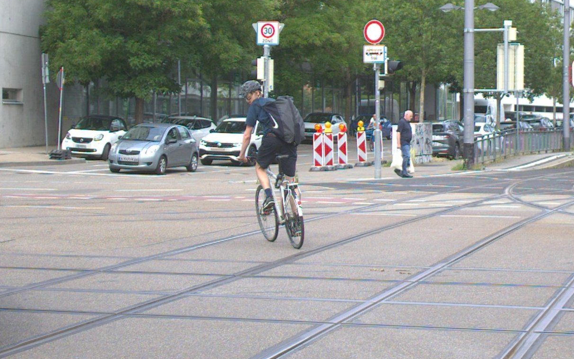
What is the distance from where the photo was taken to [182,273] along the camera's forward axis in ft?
51.7

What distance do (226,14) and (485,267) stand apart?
147ft

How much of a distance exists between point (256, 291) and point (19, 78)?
150 feet

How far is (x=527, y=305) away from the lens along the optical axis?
13143 mm

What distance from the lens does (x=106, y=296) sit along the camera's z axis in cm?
1377

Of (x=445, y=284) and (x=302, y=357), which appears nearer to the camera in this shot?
(x=302, y=357)

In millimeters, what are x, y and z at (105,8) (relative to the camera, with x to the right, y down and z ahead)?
(-6714, -6290, 59968)

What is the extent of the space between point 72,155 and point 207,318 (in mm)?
42625

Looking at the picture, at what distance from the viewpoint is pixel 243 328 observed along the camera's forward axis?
11594mm

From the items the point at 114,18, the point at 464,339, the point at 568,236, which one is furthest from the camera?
the point at 114,18

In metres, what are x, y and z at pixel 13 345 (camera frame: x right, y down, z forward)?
(-1.80, 1.08, 10.79)

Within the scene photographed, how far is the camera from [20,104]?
2319 inches

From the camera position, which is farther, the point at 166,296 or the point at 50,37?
the point at 50,37

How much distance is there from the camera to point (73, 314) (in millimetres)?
12519

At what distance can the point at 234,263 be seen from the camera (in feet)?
55.0

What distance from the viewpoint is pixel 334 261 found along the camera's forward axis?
1706cm

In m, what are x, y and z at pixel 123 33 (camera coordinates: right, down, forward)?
(-5.96, -5.27, 59.10)

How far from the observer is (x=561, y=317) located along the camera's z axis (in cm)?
1256

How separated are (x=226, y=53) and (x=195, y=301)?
4812 cm

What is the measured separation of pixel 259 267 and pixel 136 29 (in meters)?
47.4

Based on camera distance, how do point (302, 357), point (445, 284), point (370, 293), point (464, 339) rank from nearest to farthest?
point (302, 357) → point (464, 339) → point (370, 293) → point (445, 284)

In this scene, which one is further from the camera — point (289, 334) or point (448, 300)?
point (448, 300)

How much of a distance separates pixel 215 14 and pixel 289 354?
159 ft
